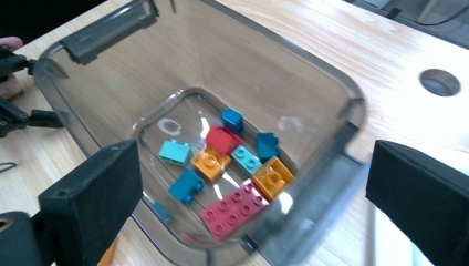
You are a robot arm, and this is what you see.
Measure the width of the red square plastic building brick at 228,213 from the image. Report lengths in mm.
around 32 mm
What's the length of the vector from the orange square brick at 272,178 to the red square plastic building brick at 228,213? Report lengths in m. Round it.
around 0.06 m
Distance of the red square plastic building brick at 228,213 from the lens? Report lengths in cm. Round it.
around 24 cm
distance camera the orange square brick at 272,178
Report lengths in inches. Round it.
around 10 in
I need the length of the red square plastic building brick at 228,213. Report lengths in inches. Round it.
around 2 in
